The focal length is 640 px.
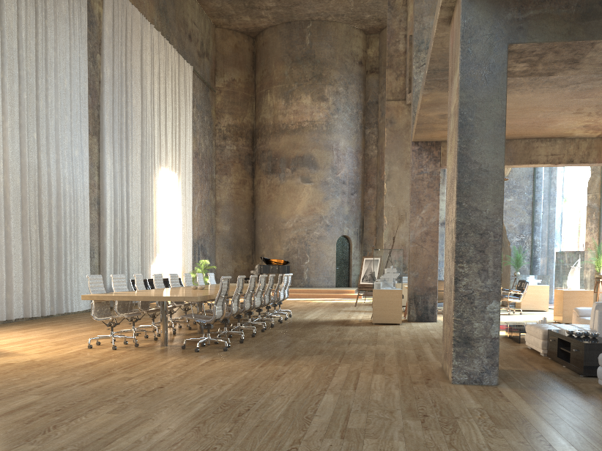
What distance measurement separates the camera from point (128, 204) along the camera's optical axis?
1849 cm

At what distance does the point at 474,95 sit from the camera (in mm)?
6429

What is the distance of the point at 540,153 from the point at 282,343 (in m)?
7.42

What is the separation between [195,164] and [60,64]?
1099cm

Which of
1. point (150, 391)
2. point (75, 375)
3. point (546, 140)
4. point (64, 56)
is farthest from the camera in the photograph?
point (64, 56)

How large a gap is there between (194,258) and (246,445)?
2178 cm

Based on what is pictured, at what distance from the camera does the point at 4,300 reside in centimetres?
1224

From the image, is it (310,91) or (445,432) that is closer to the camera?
(445,432)

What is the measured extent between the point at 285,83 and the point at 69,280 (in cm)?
1617

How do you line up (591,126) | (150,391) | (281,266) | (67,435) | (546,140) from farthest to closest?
(281,266)
(546,140)
(591,126)
(150,391)
(67,435)

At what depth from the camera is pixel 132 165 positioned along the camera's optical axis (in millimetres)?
18948

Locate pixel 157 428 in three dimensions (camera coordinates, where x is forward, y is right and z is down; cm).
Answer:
(433, -101, 141)

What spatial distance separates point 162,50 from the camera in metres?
21.9

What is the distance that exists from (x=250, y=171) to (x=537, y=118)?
19067 millimetres

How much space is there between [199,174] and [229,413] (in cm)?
2205

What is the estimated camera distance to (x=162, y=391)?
18.7ft

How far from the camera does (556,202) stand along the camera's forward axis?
95.6 feet

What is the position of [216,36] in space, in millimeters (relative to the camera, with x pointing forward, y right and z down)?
(29215, -3689, -8124)

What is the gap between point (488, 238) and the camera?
6315 millimetres

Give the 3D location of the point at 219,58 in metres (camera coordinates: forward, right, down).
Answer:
(29.19, -3.57, -7.17)

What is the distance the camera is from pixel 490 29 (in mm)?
6456

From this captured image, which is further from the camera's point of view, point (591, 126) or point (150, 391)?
point (591, 126)

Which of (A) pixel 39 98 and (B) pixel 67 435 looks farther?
(A) pixel 39 98
